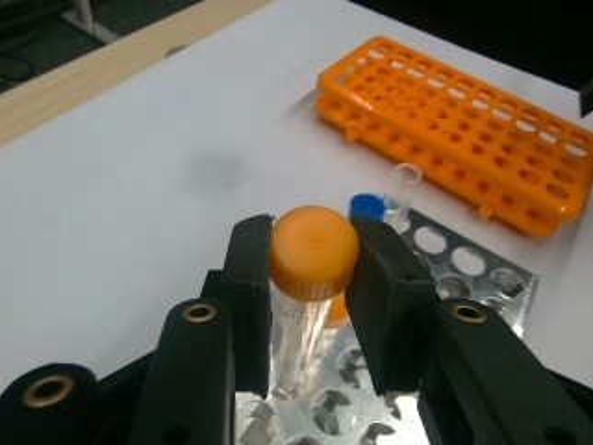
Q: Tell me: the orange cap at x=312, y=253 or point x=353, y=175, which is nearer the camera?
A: the orange cap at x=312, y=253
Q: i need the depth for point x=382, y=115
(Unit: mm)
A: ~356 mm
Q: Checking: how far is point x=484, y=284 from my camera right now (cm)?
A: ~22.6 cm
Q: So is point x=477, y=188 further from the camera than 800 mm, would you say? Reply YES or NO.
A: NO
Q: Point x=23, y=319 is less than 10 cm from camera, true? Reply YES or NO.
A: NO
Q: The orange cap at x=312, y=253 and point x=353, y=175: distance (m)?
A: ~0.285 m
